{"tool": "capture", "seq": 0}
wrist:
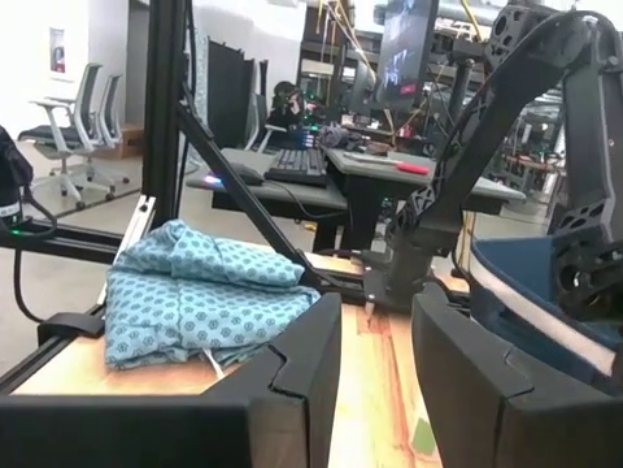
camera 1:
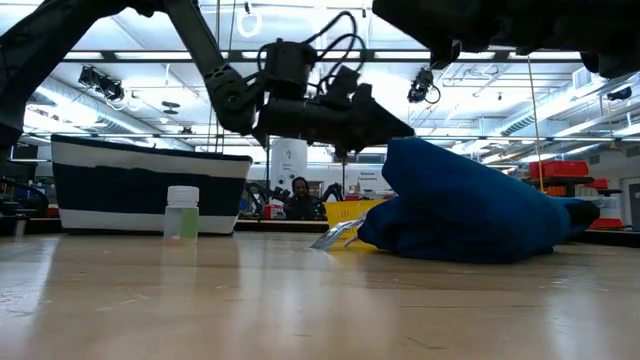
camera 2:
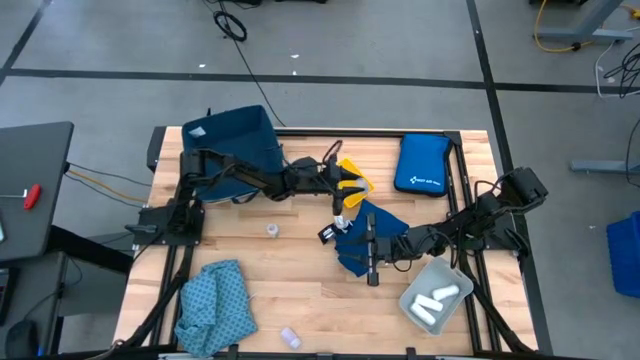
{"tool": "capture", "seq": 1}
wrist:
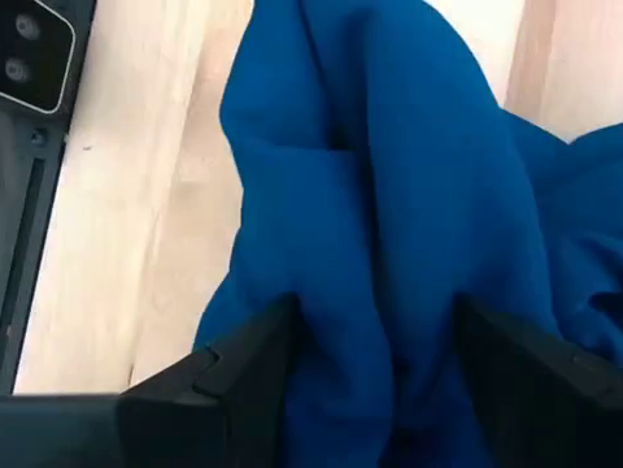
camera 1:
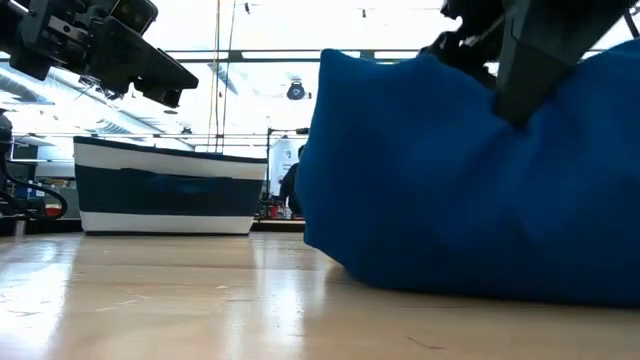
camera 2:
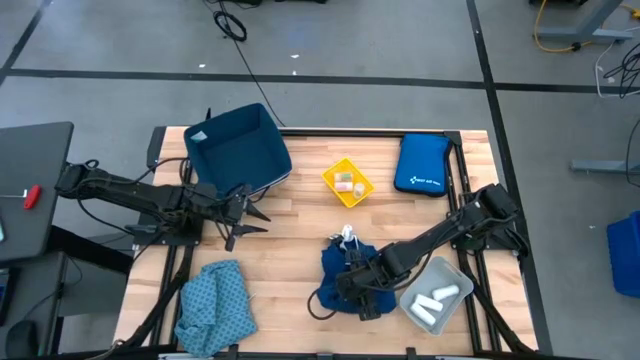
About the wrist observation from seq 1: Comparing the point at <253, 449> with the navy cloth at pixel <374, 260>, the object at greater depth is the navy cloth at pixel <374, 260>.
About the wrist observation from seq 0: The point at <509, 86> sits 411 mm from the camera.
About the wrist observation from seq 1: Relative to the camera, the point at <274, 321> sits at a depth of 85 mm.
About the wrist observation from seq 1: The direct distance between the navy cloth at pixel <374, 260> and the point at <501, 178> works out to 39 mm.
